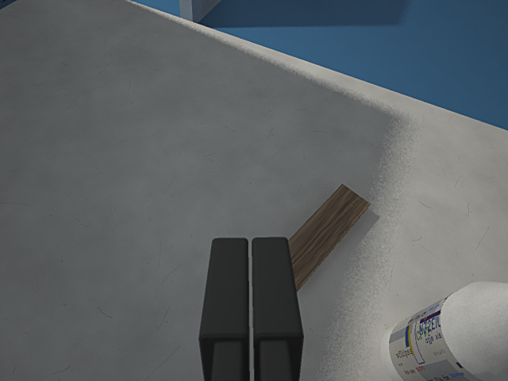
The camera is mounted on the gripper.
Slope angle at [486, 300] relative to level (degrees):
67 deg
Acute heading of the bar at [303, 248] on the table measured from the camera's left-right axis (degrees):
48 deg
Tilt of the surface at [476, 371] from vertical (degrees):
0 deg
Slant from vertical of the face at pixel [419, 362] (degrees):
0 deg
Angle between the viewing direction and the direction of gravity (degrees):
35 deg
